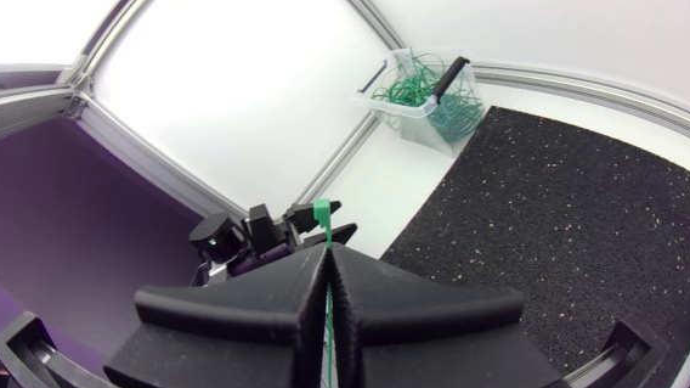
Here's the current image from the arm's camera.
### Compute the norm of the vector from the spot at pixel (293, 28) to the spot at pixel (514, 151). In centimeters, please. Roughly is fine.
Roughly 63 cm.

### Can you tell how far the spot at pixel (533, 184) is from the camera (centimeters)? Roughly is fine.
Roughly 39 cm.

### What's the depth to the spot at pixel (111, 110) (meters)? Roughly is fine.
Roughly 0.51 m.

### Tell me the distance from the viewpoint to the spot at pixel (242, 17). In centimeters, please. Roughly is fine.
Roughly 58 cm.

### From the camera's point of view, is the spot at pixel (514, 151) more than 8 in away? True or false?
True.

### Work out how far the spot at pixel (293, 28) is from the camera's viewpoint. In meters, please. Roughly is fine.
Roughly 0.65 m.

